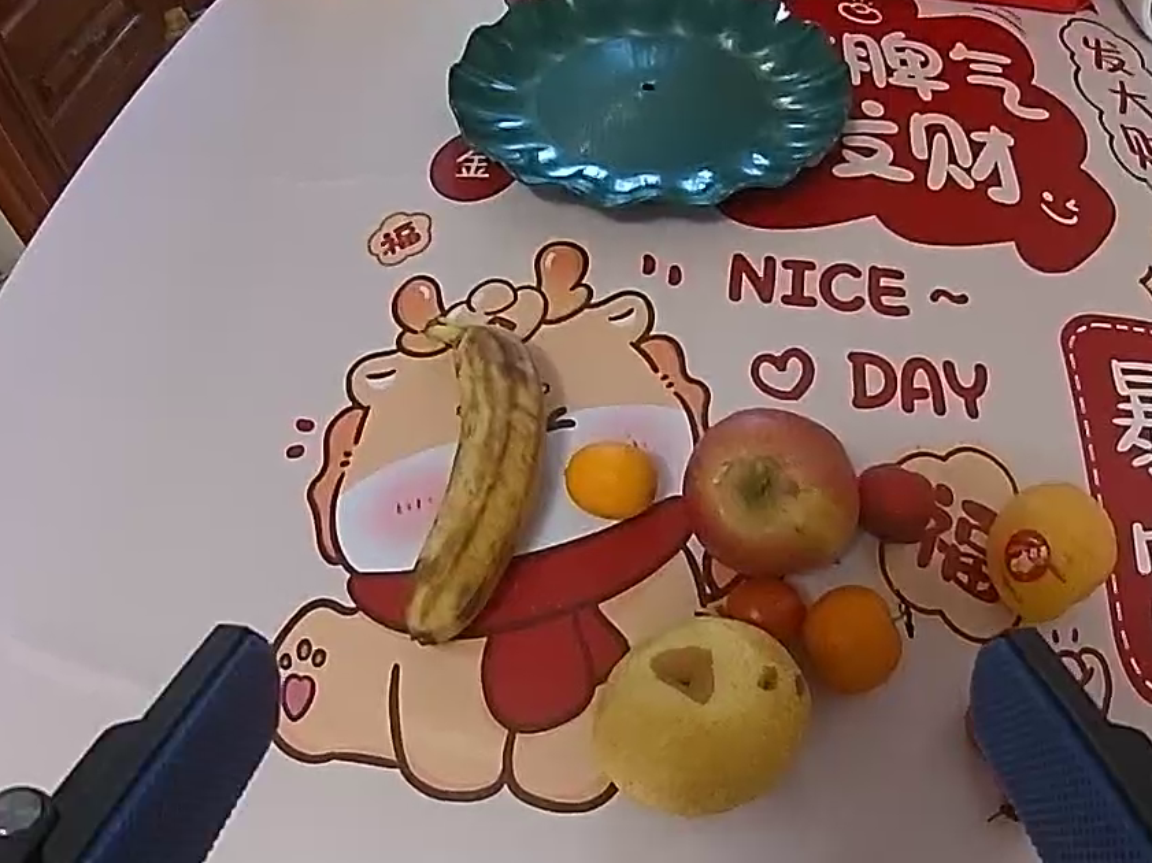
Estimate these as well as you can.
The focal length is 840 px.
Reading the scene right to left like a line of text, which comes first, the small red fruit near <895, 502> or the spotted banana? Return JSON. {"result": "the small red fruit"}
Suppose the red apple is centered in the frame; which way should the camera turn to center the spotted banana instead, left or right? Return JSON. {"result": "left"}
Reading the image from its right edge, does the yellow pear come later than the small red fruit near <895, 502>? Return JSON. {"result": "yes"}
